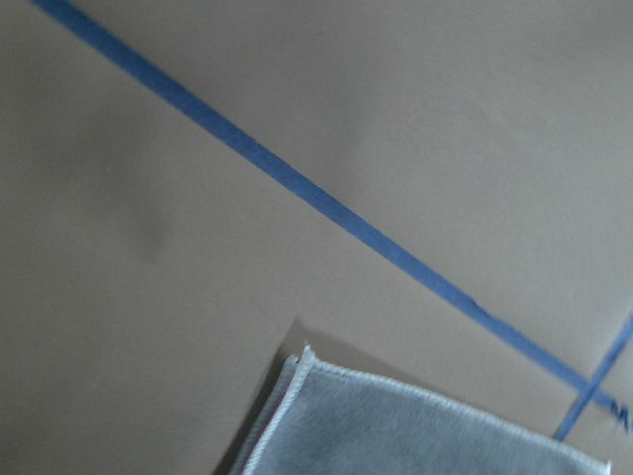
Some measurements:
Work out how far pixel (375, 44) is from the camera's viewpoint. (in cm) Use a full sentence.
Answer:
The estimated depth of pixel (375, 44) from the camera is 23.2 cm.
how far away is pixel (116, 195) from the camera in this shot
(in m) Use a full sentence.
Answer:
Pixel (116, 195) has a depth from the camera of 0.214 m.
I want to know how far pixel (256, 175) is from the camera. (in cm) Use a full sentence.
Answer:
Pixel (256, 175) has a depth from the camera of 22.8 cm.
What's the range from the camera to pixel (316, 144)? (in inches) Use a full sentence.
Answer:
The distance between the lens and pixel (316, 144) is 9.2 in.
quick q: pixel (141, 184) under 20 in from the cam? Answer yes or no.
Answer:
Yes.
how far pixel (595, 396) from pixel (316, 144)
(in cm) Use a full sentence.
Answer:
The segment joining pixel (595, 396) and pixel (316, 144) has a length of 24.6 cm.
